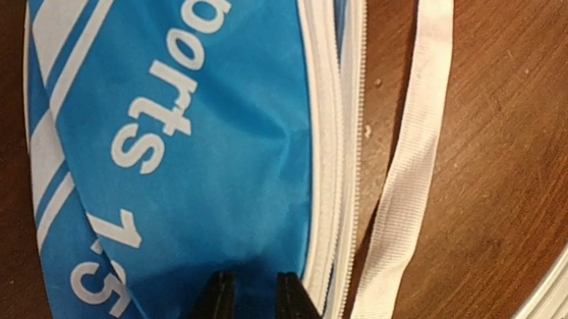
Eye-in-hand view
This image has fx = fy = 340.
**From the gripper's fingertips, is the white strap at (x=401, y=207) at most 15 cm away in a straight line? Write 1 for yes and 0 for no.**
1

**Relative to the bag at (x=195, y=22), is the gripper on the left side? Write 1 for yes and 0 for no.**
0

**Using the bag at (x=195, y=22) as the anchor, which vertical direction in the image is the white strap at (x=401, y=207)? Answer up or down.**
down

